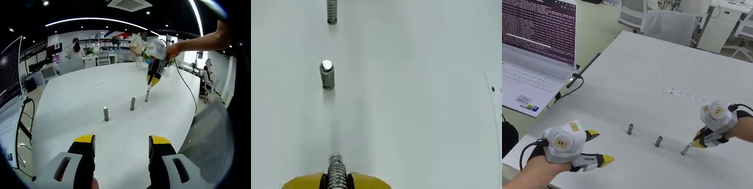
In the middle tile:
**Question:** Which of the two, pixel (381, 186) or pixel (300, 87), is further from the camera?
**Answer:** Pixel (300, 87).

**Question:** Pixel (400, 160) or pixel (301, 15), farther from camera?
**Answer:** I'd go with pixel (301, 15).

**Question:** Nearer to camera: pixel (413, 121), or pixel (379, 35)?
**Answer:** Pretty sure it's pixel (413, 121).

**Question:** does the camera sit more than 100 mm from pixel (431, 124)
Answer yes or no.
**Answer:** yes

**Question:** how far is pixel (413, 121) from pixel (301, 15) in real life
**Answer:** They're about 252 mm apart.

